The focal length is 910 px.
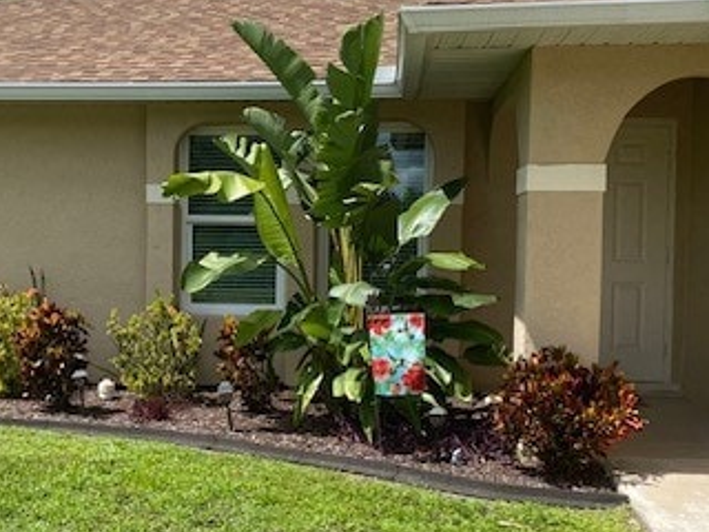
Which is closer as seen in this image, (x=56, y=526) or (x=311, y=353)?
(x=56, y=526)

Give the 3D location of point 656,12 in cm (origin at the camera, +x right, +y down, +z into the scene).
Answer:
(188, -160, 610)

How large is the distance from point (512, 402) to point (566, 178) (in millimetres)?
1658

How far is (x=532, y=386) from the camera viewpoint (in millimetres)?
6154

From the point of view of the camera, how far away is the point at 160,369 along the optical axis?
8298 mm

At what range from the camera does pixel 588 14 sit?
6.09 meters

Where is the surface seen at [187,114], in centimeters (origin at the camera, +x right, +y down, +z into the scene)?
(-170, -154, 911)

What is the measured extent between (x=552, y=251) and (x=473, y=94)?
8.35 ft

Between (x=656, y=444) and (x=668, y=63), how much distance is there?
9.54 ft

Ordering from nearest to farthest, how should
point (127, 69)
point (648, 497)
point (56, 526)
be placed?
point (56, 526) < point (648, 497) < point (127, 69)

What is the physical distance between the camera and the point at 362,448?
22.1 ft

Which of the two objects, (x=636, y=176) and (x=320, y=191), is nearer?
(x=320, y=191)

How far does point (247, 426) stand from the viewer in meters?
7.42

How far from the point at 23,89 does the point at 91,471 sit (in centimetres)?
434

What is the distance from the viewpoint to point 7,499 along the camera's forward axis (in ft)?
16.7

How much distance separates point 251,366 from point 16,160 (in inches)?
142

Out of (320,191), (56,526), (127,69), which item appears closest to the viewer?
(56,526)

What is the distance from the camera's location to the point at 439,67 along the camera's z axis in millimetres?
7632

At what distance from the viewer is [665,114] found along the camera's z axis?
9.67m

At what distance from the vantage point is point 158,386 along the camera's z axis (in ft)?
27.2

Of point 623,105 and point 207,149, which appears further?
point 207,149

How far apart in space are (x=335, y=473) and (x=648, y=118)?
5.43 meters

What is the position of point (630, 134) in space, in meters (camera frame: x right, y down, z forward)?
(2.75, -1.32, 9.66)
